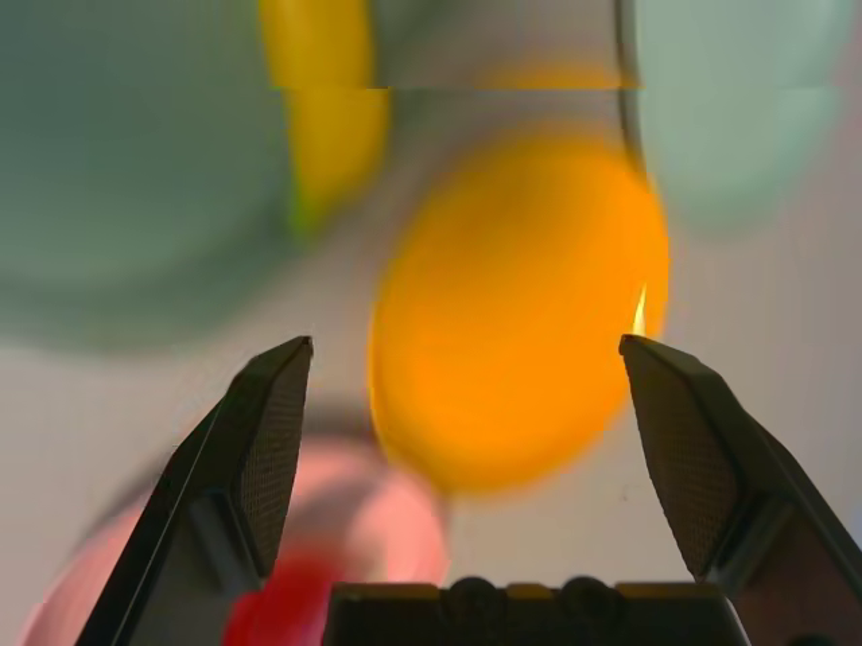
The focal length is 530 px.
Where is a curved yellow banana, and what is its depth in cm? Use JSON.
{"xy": [318, 41], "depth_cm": 19.5}
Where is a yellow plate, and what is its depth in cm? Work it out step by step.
Pixel: (531, 261)
Edge pixels: (433, 481), (603, 140)
Apparent span = √((603 − 433)² + (481 − 140)²) = 381 px
True span ≈ 20.1 cm
Distance = focal length × true span / apparent span = 530 × 20.1 / 381 = 28.0 cm
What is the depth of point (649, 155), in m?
0.29
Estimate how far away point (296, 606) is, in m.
0.26
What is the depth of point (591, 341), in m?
0.31
